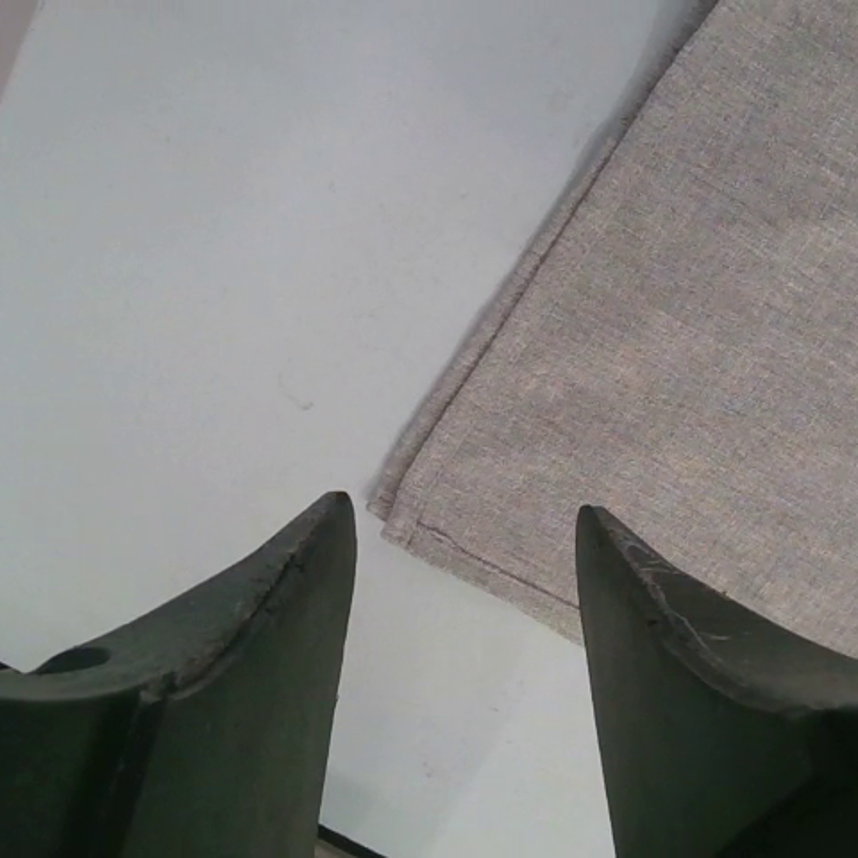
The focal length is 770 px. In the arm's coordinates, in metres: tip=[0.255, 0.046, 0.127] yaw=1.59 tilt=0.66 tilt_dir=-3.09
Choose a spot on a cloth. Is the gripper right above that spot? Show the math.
Cloth: pixel (844, 347)
Spot straight below the gripper: (473, 408)
Offset right in the picture ≈ 0.123 m
Offset up in the picture ≈ 0.021 m
Picture right, in the arm's axes = (cos(yaw), sin(yaw)) = (cos(1.59), sin(1.59)) = (-0.019, 1.000)
Picture up, in the arm's axes = (-sin(yaw), cos(yaw)) = (-1.000, -0.019)
Move = offset right · picture right + offset up · picture up = 0.123 · (-0.019, 1.000) + 0.021 · (-1.000, -0.019) = (-0.023, 0.123) m
Goal = tip + move = (0.255, 0.046) + (-0.023, 0.123) = (0.232, 0.169) m
Length of the move = √((-0.023)² + 0.123²) = 0.125 m
Lined up (within 0.02 m)? 0.125 ≥ 0.02, so no
